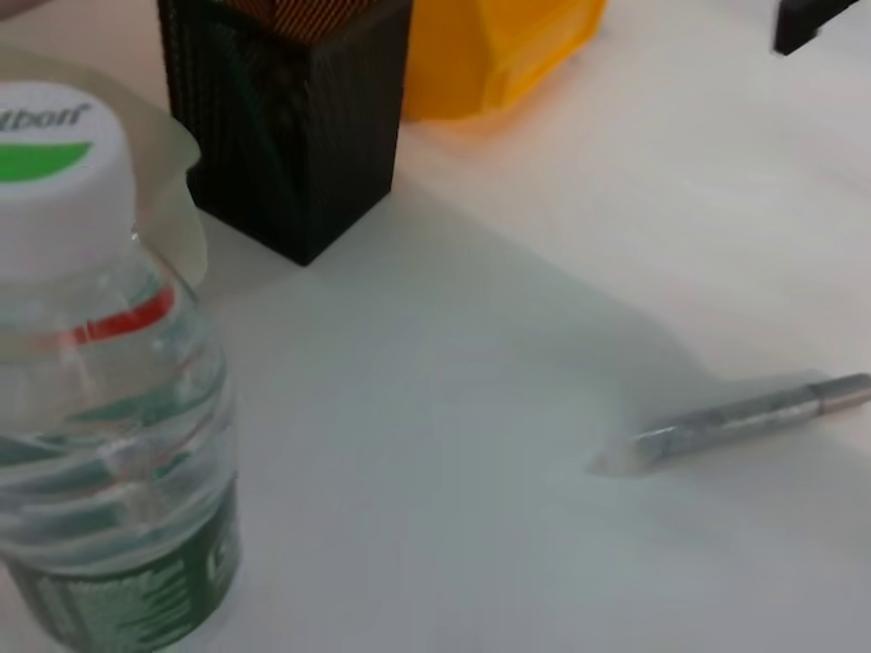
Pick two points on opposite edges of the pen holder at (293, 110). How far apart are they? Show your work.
Real size ≈ 8.7 cm
Edge pixels: (191, 132), (398, 132)
Apparent size = 398 − 191 = 207 px
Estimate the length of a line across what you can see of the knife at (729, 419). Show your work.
Real size ≈ 1.5 cm
Edge pixels: (725, 405), (737, 442)
Apparent size = √((737 − 725)² + (442 − 405)²) = 39 px
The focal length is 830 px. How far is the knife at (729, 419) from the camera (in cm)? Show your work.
Distance = focal length × real size ÷ apparent size = 830 × 1.5 ÷ 39 = 31.9 cm
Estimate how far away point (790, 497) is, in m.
0.317
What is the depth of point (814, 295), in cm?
39.4
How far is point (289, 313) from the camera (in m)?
0.338
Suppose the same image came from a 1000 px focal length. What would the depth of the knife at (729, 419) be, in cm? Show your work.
Distance = focal length × real size ÷ apparent size = 1000 × 1.5 ÷ 39 = 38.5 cm
